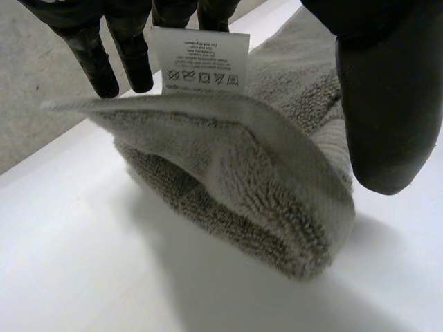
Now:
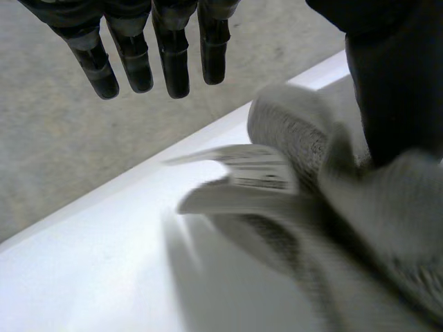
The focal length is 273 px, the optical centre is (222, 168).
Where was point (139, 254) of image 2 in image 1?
[108, 189]
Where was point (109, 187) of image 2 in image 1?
[45, 153]
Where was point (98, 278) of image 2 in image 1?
[74, 213]
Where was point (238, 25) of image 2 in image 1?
out of view
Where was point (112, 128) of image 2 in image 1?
[35, 92]
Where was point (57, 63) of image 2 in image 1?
out of view
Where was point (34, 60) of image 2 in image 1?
out of view
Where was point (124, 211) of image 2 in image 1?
[76, 165]
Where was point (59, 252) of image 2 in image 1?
[16, 210]
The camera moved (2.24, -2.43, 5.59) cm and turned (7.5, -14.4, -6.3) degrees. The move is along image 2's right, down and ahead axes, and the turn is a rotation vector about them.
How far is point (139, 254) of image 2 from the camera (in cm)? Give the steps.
Same point in image 1: (108, 189)
Lens distortion: small
Corrected for the turn = (108, 189) rotated by (-7.5, 14.4, 6.3) degrees = (178, 214)
Parallax in y = 214 - 254 = -40 px
Pixels from centre = 214 - 168 = 46 px
Depth = (focal length * move down - pixels from centre * move ahead) / parallax = (273 * (-2.43) - 46 * 5.59) / (-40) = (-663.39 - 257.14) / (-40) = -920.53 / (-40) = 23.0 cm
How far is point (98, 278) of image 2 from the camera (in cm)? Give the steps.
Same point in image 1: (74, 213)
Lens distortion: small
Corrected for the turn = (74, 213) rotated by (-7.5, 14.4, 6.3) degrees = (146, 233)
Parallax in x = 146 - 98 = 48 px
Pixels from centre = 146 - 222 = -76 px
Depth = (focal length * move right - pixels from centre * move ahead) / parallax = (273 * 2.24 - (-76) * 5.59) / 48 = (611.52 - (-424.84)) / 48 = 1036.36 / 48 = 21.6 cm
